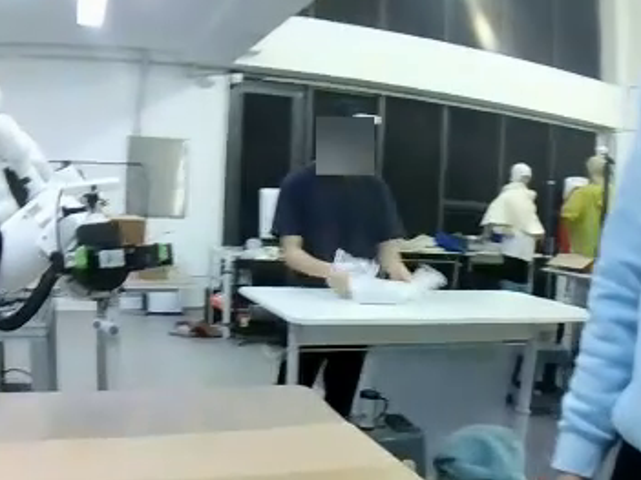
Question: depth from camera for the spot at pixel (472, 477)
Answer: 86.3 in.

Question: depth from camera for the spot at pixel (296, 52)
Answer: 228.2 in.

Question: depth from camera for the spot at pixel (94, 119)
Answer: 217.3 in.

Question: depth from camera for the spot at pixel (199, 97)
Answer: 226.8 in.

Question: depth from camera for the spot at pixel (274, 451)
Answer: 20.8 in.

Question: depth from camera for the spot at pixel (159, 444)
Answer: 20.6 in.

